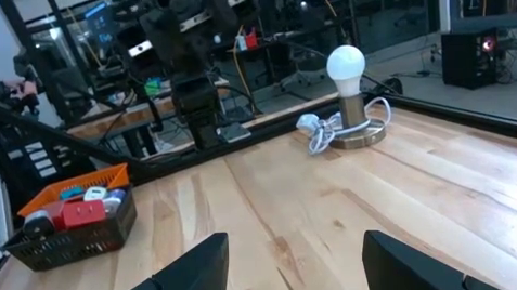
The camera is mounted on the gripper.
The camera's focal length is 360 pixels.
How far does the white bulb seen at (345, 60) extend at its longest?
A. 8 cm
B. 4 cm
C. 2 cm
A. 8 cm
Work out how far the white bulb seen at (345, 60) is from the camera's viewpoint.
A. 57 cm
B. 109 cm
C. 30 cm
D. 16 cm
A. 57 cm
Measured side to side, is the white bulb seen at (345, 60) larger than 2 cm?
A. Yes
B. No
A. Yes
